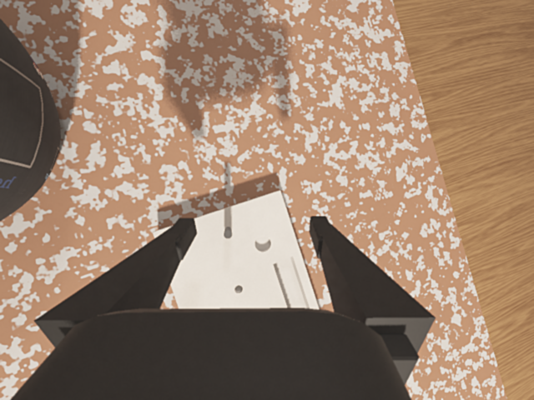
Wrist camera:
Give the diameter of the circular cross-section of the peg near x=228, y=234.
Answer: Roughly 6 mm
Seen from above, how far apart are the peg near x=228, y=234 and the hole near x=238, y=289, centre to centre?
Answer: Roughly 46 mm
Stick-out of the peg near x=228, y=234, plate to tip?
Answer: Roughly 25 mm
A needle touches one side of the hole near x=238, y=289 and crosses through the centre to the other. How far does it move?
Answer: Roughly 6 mm
